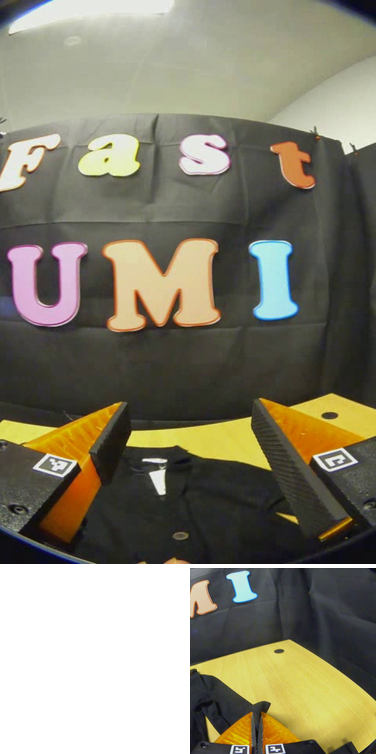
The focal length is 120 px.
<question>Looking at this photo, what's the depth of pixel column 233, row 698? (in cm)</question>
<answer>31 cm.</answer>
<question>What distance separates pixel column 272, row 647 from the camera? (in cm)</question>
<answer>67 cm.</answer>
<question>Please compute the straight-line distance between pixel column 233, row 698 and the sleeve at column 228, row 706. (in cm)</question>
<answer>3 cm.</answer>
